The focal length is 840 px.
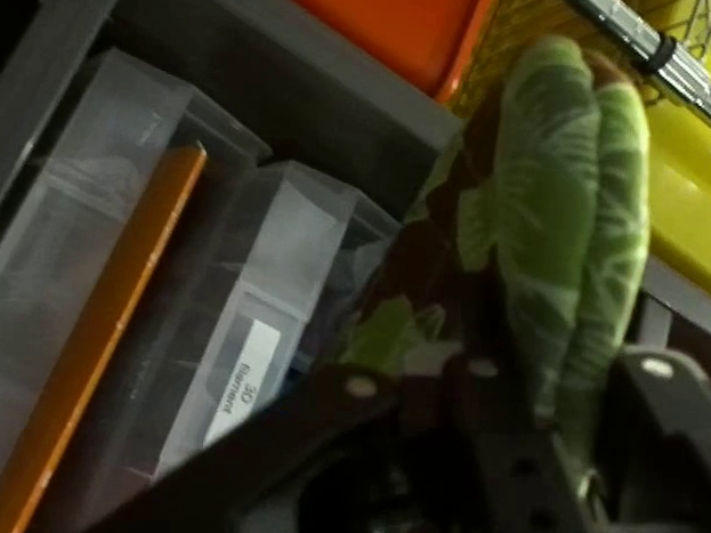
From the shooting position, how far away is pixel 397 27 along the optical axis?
502mm

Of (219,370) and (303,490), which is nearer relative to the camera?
(303,490)

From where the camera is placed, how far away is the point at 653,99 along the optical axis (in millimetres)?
597

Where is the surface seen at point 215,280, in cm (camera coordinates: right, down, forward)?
(-8.0, 0.8, 48.2)

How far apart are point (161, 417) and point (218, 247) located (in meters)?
0.103

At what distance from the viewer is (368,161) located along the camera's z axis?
48.6cm

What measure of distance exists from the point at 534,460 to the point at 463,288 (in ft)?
0.196

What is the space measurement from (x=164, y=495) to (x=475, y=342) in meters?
0.059

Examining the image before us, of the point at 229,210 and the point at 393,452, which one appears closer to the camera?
the point at 393,452

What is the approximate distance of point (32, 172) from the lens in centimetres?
43.0

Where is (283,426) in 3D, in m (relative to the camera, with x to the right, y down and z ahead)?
(-0.009, 0.021, 0.110)

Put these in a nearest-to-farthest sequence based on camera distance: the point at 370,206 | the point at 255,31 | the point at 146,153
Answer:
the point at 255,31, the point at 146,153, the point at 370,206

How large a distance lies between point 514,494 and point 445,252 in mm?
77

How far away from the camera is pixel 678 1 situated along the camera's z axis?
2.072 ft

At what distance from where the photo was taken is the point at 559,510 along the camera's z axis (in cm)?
8.9

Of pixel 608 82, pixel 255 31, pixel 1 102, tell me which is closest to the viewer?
pixel 608 82

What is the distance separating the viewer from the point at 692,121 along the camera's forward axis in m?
0.615

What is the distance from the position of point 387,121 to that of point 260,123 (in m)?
0.084

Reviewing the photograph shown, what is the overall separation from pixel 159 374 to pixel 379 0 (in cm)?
25.5

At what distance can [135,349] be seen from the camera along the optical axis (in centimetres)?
49.8

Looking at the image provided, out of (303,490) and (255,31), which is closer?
(303,490)

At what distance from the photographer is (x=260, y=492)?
0.097m

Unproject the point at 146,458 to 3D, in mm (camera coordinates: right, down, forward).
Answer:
(-109, 100, 443)
